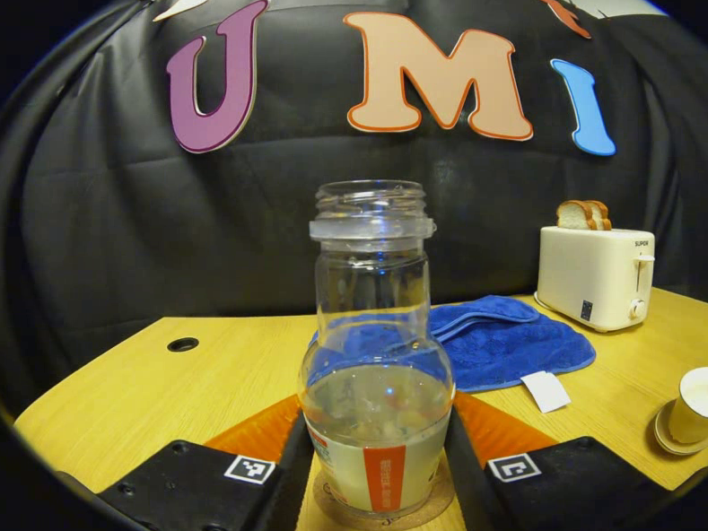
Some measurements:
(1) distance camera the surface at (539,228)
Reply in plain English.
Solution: Maybe 17.7 inches.
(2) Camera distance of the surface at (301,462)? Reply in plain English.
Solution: The surface at (301,462) sits about 3.5 inches away.
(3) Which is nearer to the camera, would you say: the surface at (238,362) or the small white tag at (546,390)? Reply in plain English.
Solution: That's the small white tag at (546,390).
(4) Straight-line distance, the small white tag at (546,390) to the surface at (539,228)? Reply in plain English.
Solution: Around 14.8 inches.
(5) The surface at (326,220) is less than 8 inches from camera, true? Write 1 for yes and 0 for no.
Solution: 1
